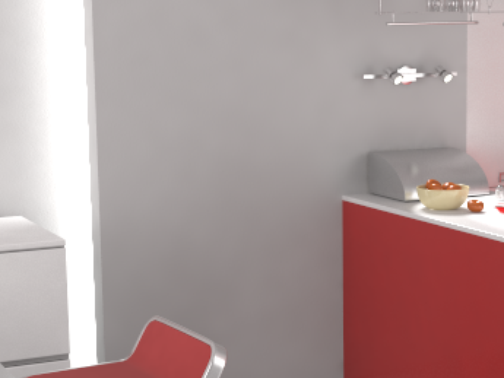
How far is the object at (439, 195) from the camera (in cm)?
498.4
